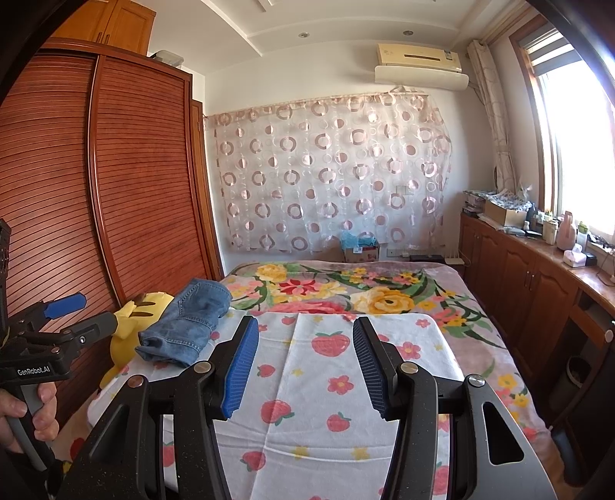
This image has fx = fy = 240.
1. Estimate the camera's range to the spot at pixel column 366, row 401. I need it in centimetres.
38.1
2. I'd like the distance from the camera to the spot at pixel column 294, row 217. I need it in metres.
2.196
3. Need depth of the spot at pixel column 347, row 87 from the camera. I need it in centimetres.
164.6
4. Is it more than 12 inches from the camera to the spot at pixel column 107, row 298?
yes
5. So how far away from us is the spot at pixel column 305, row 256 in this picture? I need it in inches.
91.1
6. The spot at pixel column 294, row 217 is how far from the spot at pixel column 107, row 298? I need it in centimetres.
174.5
